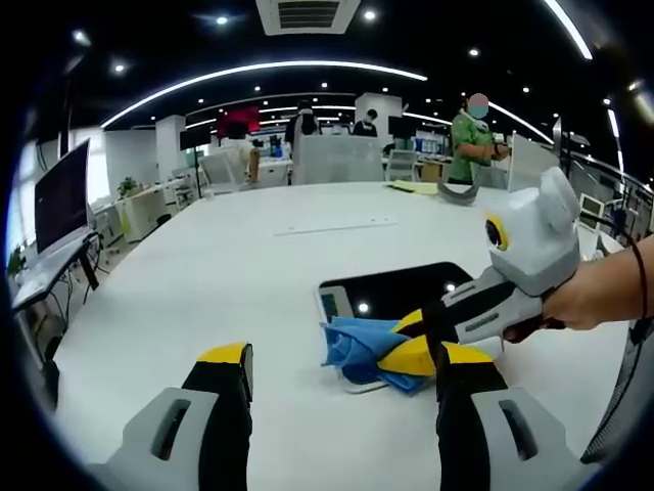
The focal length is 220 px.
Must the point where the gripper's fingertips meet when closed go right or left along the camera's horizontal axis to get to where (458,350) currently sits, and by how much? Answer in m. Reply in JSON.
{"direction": "right", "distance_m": 0.065}

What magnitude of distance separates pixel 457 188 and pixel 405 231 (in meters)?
0.796

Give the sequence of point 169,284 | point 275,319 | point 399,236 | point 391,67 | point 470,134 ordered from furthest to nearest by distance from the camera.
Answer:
point 391,67, point 470,134, point 399,236, point 169,284, point 275,319

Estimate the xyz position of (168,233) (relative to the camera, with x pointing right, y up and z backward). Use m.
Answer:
(-0.506, 0.049, -0.495)

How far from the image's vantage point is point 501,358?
161mm

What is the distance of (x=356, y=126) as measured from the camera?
12.597ft

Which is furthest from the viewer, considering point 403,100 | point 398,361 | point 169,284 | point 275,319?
point 403,100

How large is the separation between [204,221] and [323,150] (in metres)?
0.706

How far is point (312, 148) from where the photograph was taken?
1.014 metres

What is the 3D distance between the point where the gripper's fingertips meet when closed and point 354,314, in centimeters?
12.0

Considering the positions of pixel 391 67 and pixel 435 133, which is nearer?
pixel 391 67

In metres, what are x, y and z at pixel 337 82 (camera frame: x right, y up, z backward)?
(-0.028, 4.169, -4.207)

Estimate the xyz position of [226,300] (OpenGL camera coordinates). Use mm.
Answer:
(-153, -68, -261)

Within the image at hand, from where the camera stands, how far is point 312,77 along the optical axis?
3.853m

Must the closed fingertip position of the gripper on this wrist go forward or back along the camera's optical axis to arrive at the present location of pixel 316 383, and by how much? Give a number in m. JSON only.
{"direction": "forward", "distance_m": 0.040}

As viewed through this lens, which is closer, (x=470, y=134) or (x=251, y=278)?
(x=251, y=278)

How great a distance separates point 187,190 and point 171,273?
394.9 cm

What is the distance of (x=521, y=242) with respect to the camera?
0.320 ft

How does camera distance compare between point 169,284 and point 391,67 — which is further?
point 391,67

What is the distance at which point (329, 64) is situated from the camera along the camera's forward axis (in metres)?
3.195

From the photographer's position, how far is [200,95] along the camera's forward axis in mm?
3402

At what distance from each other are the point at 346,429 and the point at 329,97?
650.7 cm

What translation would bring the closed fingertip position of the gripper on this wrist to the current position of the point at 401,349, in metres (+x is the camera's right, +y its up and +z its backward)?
(0.049, -0.024, -0.022)

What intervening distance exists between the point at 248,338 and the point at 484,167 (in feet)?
5.522

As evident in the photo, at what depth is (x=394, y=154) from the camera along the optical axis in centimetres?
283.6

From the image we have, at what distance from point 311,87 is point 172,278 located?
587.8 centimetres

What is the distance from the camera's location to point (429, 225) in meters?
0.505
